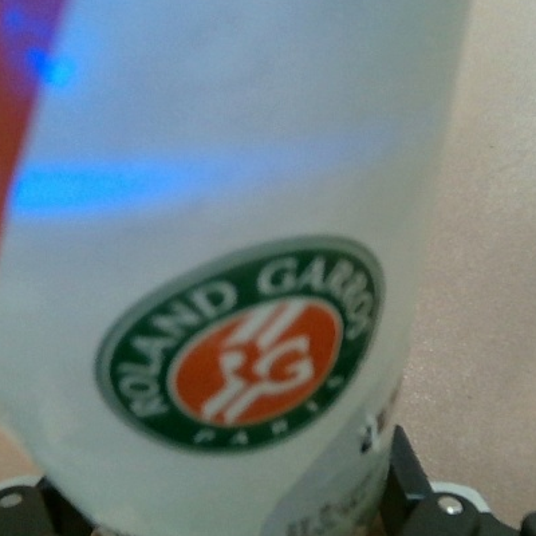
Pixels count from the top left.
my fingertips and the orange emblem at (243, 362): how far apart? 10 centimetres
